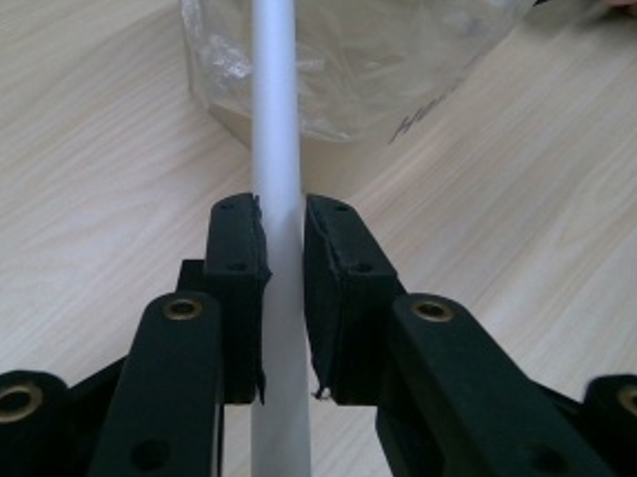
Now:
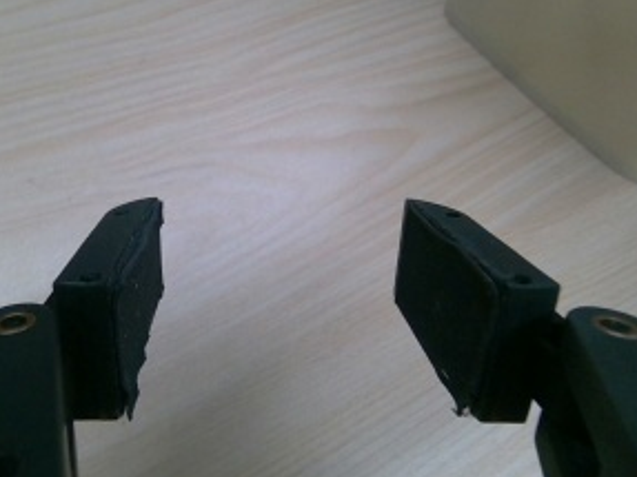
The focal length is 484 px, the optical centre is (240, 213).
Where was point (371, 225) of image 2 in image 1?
[124, 284]
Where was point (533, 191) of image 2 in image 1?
hidden
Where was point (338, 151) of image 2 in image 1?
[101, 233]
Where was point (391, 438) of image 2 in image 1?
hidden
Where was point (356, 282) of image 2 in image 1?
[112, 329]
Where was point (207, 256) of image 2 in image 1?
[10, 337]
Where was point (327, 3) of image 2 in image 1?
[95, 104]
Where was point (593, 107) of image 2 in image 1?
hidden
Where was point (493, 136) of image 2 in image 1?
[218, 189]
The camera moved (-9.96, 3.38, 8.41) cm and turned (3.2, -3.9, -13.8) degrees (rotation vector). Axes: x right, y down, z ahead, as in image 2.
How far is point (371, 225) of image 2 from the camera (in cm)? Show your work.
Match in image 1: (124, 284)
Lens distortion: small
Without the rotation = (124, 284) rotated by (-3.2, 3.9, 13.8) degrees = (141, 285)
Disparity in x = 141 - 371 = -230 px
Pixels from centre = 141 - 240 = -99 px
Depth = (focal length * move right - pixels from centre * move ahead) / disparity = (484 * (-9.96) - (-99) * 8.41) / (-230) = (-4820.64 - (-832.59)) / (-230) = -3988.05 / (-230) = 17.3 cm
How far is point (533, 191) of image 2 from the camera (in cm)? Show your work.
Match in image 1: hidden, so can't triangulate
Depth by eye: about 19.0 cm
